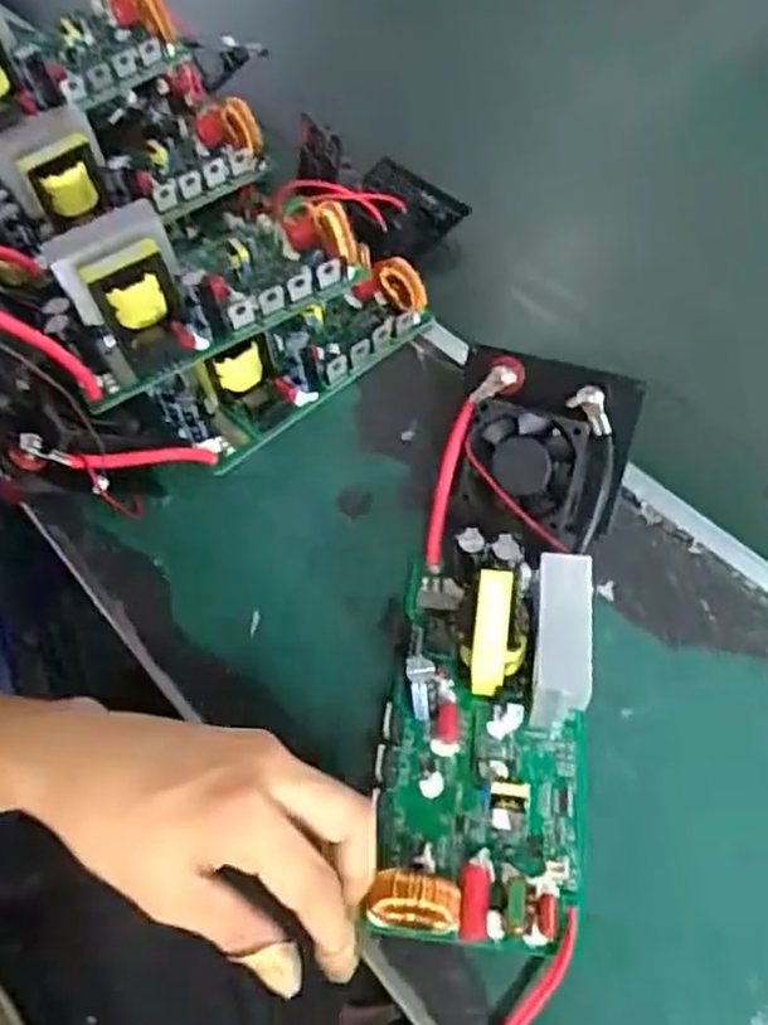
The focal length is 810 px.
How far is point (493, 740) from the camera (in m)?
0.353
